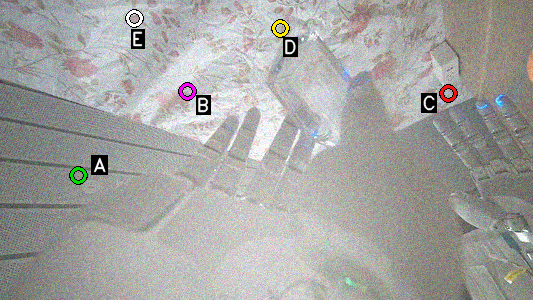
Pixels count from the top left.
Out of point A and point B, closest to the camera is point B.
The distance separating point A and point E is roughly 43.4 inches.
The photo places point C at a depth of 29.2 inches.
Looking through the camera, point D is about 17.9 inches away.
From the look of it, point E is 15.7 inches from the camera.
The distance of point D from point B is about 12.4 inches.
